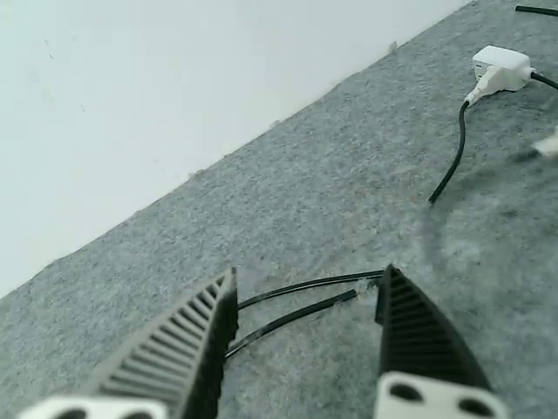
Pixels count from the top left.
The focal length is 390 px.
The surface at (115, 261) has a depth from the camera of 15.8 inches.
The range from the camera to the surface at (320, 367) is 9.0 inches.
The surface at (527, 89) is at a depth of 14.0 inches.
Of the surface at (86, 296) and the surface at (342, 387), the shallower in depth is the surface at (342, 387).
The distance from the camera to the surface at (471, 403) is 2.8 inches.
